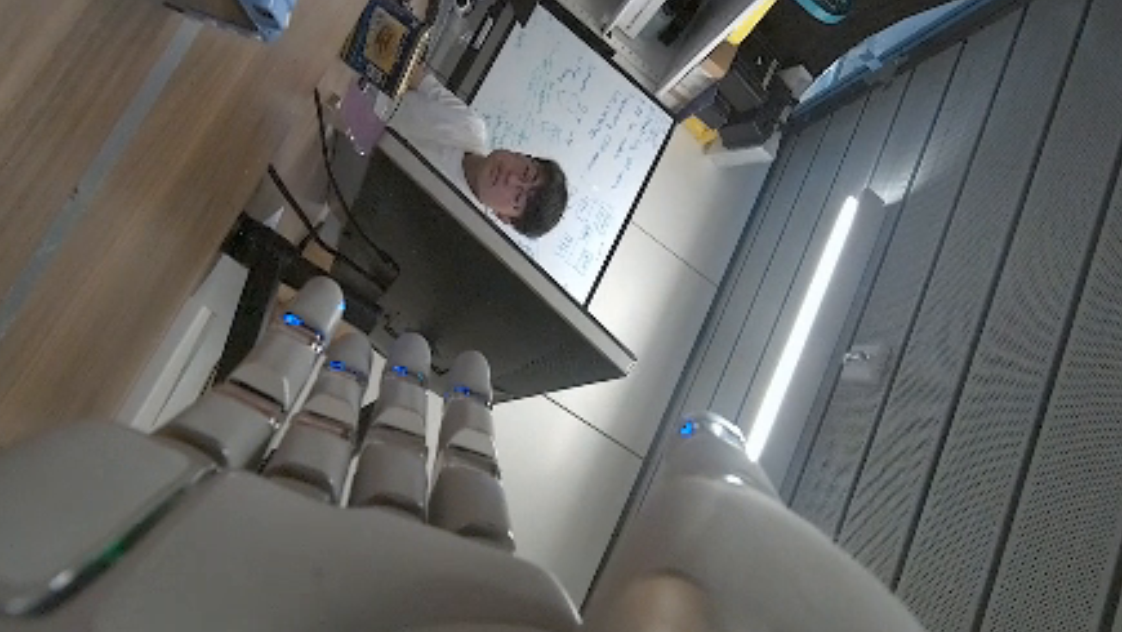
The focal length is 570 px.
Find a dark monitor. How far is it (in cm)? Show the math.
Position in the image: (473, 295)
Opposite edges: (352, 203), (547, 390)
Size in pixels = √((547 − 352)² + (390 − 203)²) = 270 px
Actual size ≈ 34.1 cm
Depth = focal length × actual size ÷ size in pixels = 570 × 34.1 ÷ 270 = 72.0 cm
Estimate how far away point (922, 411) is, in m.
1.628
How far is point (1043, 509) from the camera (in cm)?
125.6
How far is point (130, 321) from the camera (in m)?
0.433
